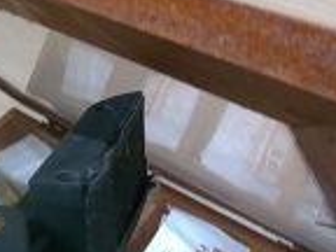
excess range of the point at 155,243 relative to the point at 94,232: 18.9 centimeters
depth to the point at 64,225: 7.4 centimeters
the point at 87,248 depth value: 7.5 centimeters
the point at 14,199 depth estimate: 30.3 centimeters
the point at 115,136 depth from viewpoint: 8.6 centimeters
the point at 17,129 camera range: 34.0 centimeters
